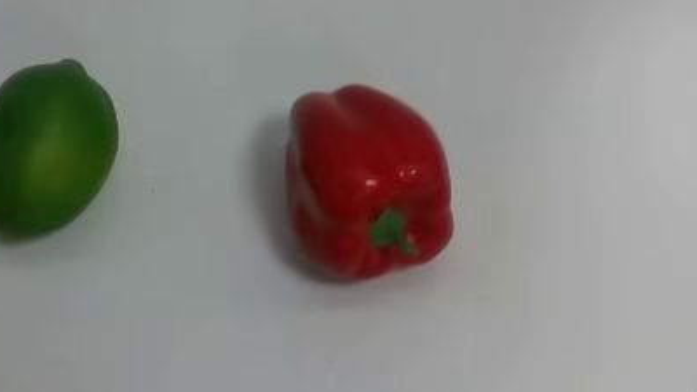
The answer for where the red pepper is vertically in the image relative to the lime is down.
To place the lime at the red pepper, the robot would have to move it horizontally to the right in the image.
